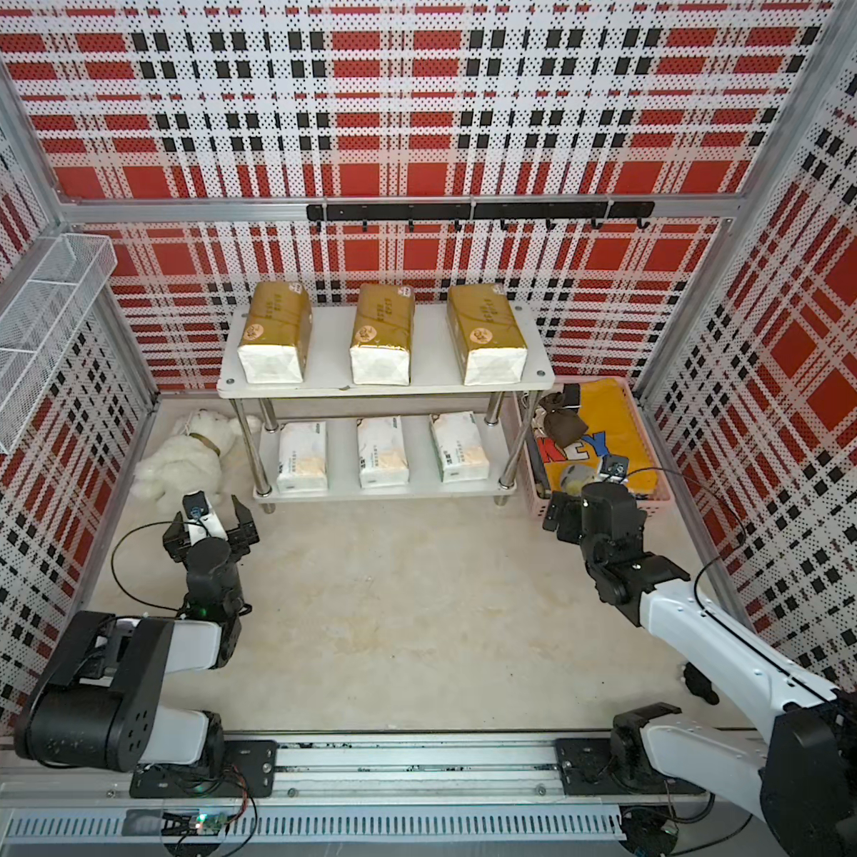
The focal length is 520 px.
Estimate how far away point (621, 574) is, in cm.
61.4
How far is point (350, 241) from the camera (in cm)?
99.2
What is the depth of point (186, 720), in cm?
61.4
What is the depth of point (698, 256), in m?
1.009
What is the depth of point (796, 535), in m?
0.836
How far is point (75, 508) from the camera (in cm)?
99.1
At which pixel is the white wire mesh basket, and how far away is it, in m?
(1, 381), 0.729 m
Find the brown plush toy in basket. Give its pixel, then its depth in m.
(563, 426), 1.044 m
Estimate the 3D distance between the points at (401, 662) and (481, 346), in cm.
52.4
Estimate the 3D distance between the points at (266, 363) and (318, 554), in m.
0.404
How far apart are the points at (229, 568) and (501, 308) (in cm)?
53.4
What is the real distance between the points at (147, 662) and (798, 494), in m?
0.958
